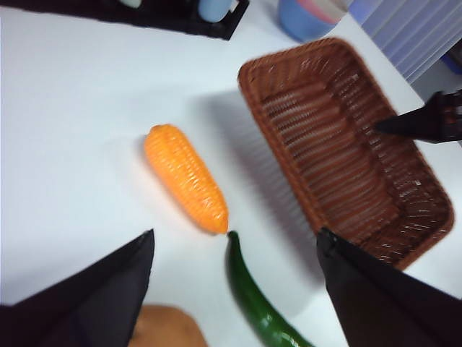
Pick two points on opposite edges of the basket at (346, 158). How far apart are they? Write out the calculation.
Real size: about 29.4 cm
Edge pixels: (278, 51), (411, 263)
Size in pixels = sqrt((411 - 278)^2 + (263 - 51)^2) = 250 px
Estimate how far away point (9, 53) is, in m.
0.366
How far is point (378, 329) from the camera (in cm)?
8.8
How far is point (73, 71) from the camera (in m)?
0.395
